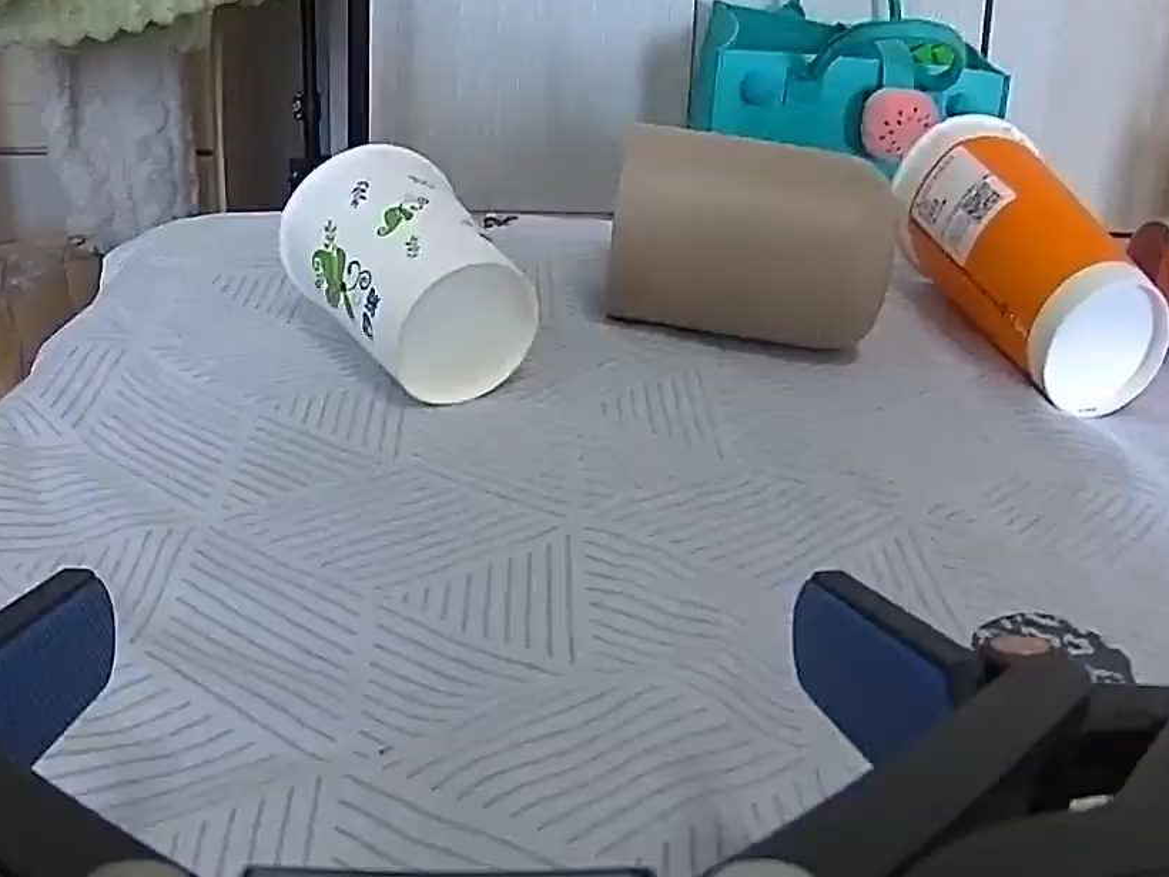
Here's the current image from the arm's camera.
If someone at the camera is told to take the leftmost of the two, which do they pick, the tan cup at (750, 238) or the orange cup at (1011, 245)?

The tan cup

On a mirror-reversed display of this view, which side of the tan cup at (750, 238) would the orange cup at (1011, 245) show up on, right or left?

Left

